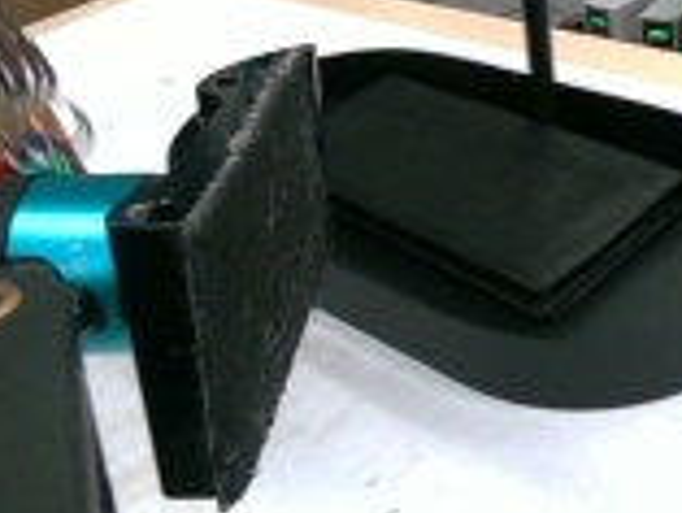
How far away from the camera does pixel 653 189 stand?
0.360 m

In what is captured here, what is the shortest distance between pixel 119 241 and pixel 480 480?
0.230 meters

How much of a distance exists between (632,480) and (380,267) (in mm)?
145

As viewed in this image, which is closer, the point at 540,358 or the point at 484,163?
the point at 540,358

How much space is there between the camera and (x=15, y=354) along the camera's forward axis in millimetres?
72

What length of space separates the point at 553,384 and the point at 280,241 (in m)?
0.216

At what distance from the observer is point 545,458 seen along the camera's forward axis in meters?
0.291

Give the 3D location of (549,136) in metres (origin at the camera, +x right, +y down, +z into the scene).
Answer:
(0.093, -0.053, 0.410)

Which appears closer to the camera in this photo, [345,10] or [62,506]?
[62,506]

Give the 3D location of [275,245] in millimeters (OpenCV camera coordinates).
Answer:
(-6, -1, 99)

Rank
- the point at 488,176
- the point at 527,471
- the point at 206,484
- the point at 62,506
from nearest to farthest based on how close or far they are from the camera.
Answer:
the point at 62,506 < the point at 206,484 < the point at 527,471 < the point at 488,176

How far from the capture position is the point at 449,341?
0.317m

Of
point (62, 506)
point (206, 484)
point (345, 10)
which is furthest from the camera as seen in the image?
point (345, 10)

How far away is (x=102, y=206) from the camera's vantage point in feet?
0.304

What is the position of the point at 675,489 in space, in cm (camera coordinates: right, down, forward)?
(9.8, 6.8, 27.0)

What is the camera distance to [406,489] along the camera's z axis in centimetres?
29.5

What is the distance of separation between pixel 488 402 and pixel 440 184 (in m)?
0.113

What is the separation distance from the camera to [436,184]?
1.306ft

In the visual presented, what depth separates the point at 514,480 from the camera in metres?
0.288

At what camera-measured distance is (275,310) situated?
3.91 inches

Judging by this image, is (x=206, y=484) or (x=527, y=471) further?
(x=527, y=471)

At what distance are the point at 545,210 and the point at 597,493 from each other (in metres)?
0.125

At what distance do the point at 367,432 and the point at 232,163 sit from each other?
0.785 ft
